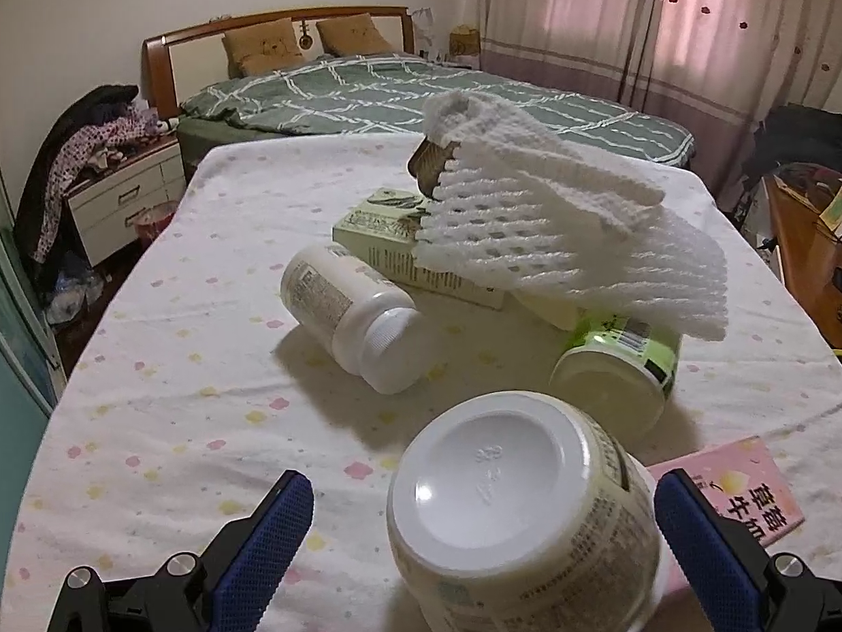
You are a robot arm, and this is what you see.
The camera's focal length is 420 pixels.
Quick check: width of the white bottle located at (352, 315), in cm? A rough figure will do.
approx. 4 centimeters

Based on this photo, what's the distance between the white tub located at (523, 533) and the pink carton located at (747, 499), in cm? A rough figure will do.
approx. 11 centimeters

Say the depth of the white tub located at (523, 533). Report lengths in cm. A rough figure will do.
approx. 9 centimeters

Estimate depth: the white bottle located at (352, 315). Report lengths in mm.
approx. 177 millimeters

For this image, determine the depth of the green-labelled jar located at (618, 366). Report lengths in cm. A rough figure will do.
approx. 16 centimeters

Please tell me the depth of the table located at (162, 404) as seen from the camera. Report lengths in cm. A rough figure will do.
approx. 17 centimeters

